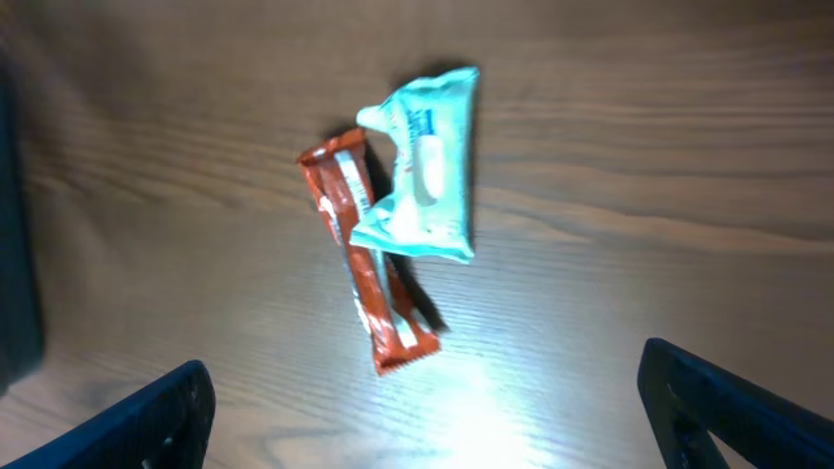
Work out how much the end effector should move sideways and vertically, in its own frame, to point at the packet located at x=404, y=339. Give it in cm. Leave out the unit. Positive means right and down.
(-0.7, 11.9)
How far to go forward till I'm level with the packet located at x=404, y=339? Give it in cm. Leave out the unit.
16.6
